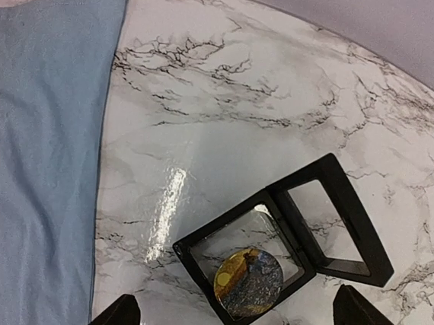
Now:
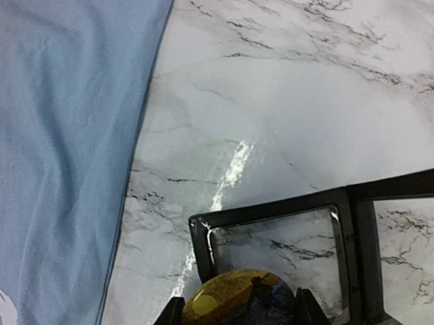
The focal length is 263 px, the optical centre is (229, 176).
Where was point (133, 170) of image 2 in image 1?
[97, 218]
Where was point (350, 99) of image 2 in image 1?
[249, 145]
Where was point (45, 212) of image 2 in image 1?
[31, 259]
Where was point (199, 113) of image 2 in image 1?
[139, 171]
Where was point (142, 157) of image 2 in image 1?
[102, 208]
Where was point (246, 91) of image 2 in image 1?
[171, 151]
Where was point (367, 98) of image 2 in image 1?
[262, 142]
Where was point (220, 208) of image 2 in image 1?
[163, 238]
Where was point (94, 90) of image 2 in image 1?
[57, 159]
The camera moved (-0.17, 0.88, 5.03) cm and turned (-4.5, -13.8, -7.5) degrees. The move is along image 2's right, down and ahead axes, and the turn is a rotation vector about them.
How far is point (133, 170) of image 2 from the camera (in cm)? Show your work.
Match in image 1: (97, 218)
Lens distortion: too large to triangulate
Depth ≈ 12.0 cm
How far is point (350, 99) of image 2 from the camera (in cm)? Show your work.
Match in image 1: (249, 145)
Lens distortion: too large to triangulate
Depth ≈ 11.9 cm
